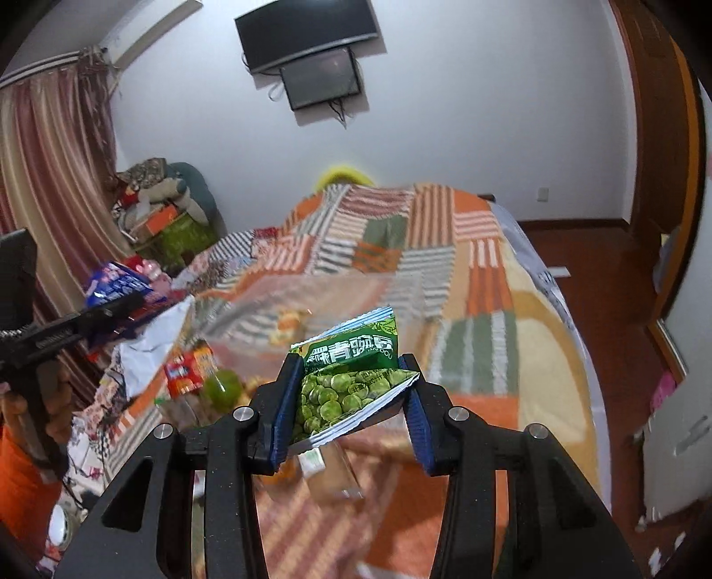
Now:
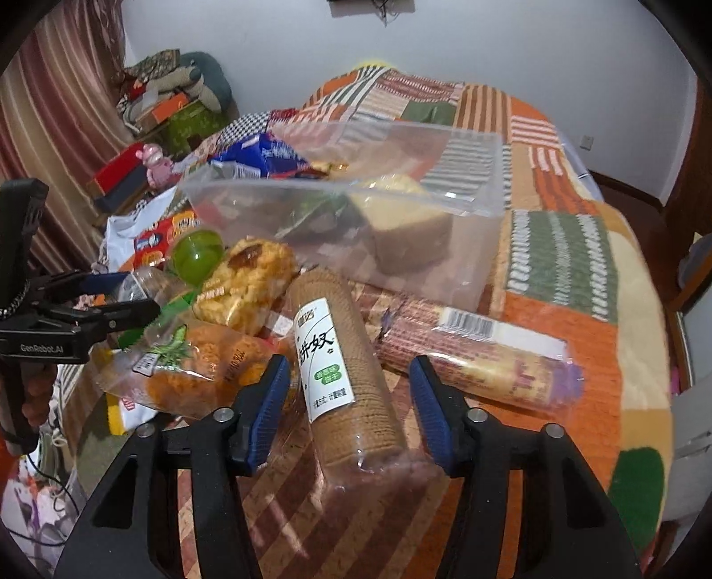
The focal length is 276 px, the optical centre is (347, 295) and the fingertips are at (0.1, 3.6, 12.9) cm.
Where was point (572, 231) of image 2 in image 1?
[482, 332]
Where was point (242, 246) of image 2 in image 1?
[254, 383]
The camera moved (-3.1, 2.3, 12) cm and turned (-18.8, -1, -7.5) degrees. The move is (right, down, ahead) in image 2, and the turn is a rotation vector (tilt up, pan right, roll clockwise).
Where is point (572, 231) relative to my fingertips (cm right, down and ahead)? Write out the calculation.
Same point in image 1: (482, 332)
Lens distortion: too large to triangulate
Estimated depth ≈ 17.3 cm
Right of the camera ≈ 19.3 cm
Down from the camera ≈ -5.5 cm
Offset = (right, down, depth) - fingertips = (19.3, -5.5, 17.3) - (0.1, 3.6, 12.9) = (19.2, -9.1, 4.4) cm
If I closed now, would that point be between the fingertips? no
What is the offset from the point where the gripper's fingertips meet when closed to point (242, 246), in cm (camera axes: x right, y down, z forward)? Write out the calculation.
Same point in image 1: (254, 383)
Lens distortion: too large to triangulate
Estimated depth ≈ 19.1 cm
Right of the camera ≈ -7.8 cm
Down from the camera ≈ -3.6 cm
Offset = (right, down, depth) - fingertips = (-7.8, -3.6, 19.1) - (0.1, 3.6, 12.9) = (-7.9, -7.2, 6.2) cm
If I closed now, would that point be between the fingertips? no
